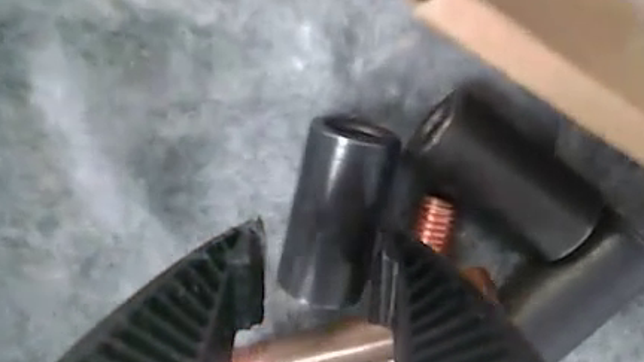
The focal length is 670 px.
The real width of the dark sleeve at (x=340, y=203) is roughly 1.7 centimeters.
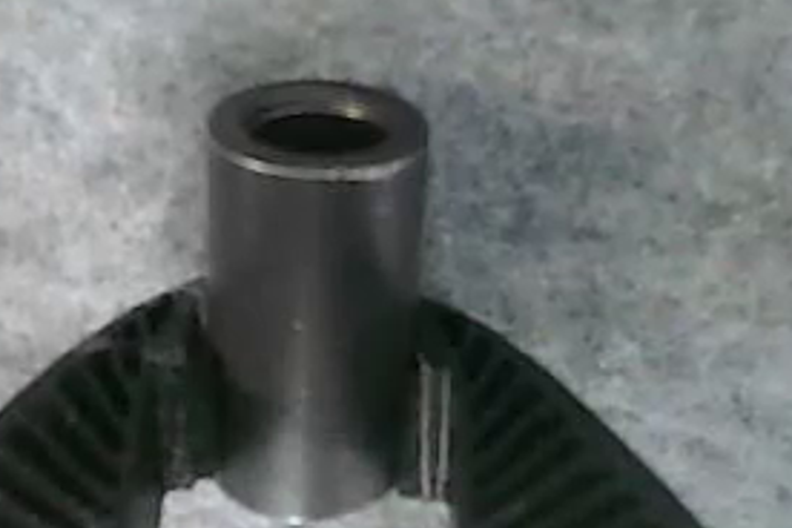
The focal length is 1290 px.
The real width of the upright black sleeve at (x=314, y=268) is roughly 1.8 centimeters.
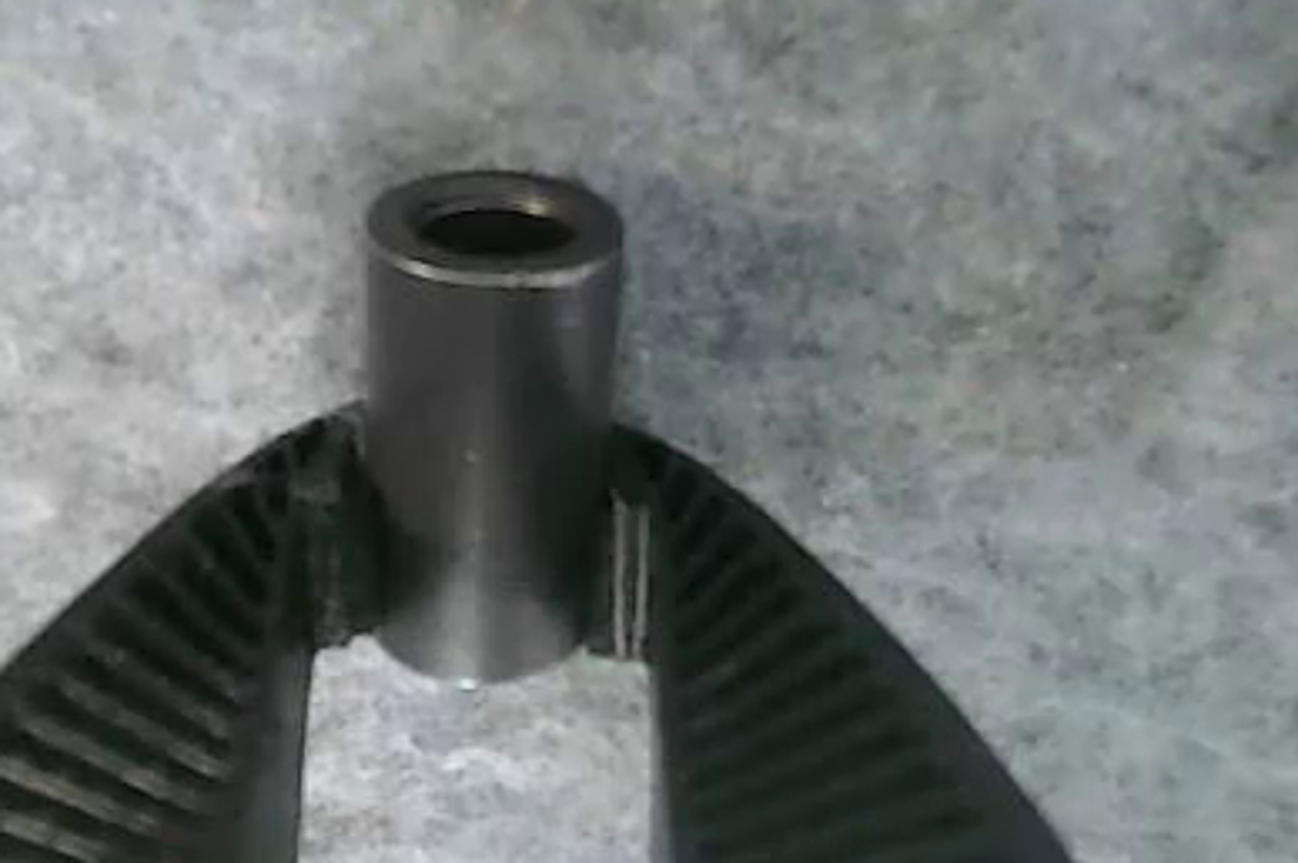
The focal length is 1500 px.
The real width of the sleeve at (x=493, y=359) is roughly 1.8 centimeters.
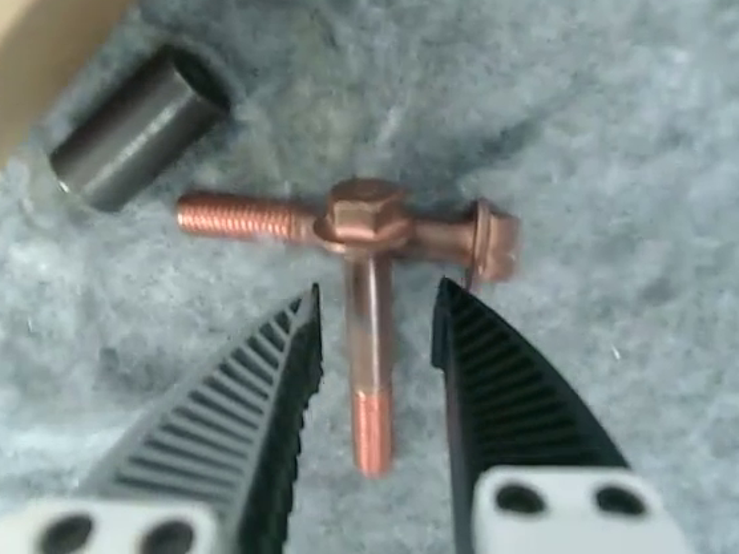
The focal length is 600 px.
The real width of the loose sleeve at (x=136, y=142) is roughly 1.9 centimeters.
